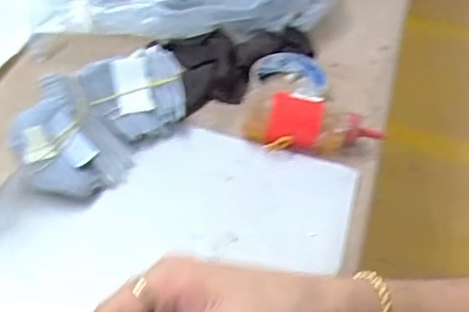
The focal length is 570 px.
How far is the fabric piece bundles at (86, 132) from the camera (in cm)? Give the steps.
Endpoints: (10, 147), (185, 96)
Actual span ≈ 17.3 cm
Span in pixels = √((185 − 10)² + (147 − 96)²) = 182 px
Depth = focal length × actual span ÷ span in pixels = 570 × 17.3 ÷ 182 = 54.2 cm
